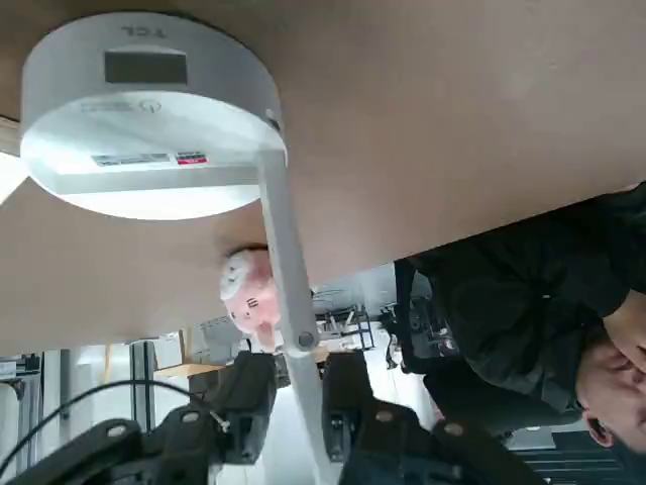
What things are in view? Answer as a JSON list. ["white desk lamp", "pink pig figure", "table", "black gripper", "black cable", "person in black clothing"]
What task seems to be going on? A robot gripper seems to be handling a white device on a table.
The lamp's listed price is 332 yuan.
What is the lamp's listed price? 332 yuan
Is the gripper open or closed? It looks open
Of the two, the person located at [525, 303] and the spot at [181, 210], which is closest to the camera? The spot at [181, 210] is closest.
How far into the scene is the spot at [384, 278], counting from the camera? About 177.0 inches.
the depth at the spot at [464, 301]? Estimated at 28.1 inches.
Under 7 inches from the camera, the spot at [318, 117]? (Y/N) N.
